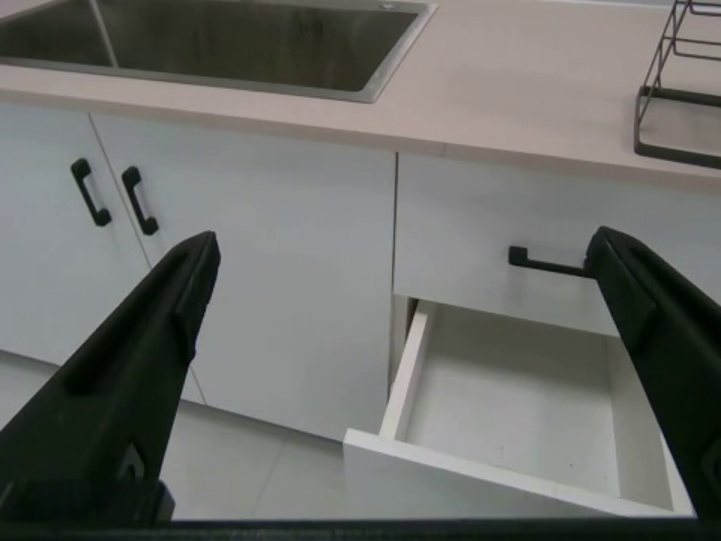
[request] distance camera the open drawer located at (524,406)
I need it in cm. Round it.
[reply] 71 centimeters
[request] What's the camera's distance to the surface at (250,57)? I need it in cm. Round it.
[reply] 94 centimeters
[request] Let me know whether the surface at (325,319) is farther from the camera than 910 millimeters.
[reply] nope
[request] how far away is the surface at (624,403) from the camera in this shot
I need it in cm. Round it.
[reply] 67 centimeters
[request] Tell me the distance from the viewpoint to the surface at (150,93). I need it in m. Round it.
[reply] 0.58 meters
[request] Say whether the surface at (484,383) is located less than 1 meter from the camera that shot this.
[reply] yep
